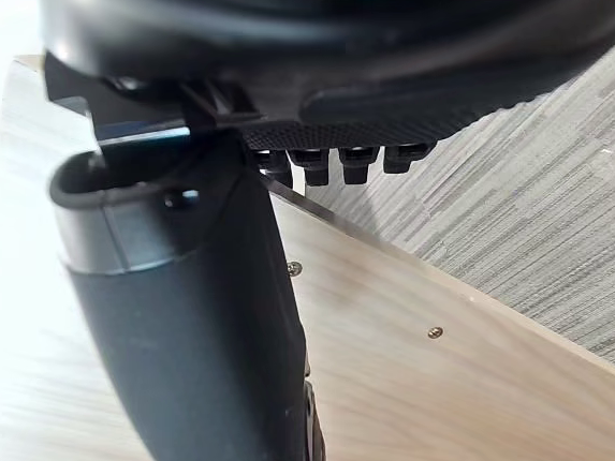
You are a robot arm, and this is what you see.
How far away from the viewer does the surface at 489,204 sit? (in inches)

39.6

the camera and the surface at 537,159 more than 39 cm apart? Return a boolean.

True

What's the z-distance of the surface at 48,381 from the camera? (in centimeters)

16.7

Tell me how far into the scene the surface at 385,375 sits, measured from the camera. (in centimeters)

18.6

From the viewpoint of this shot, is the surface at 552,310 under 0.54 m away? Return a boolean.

False

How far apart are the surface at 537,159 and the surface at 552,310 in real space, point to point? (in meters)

0.441

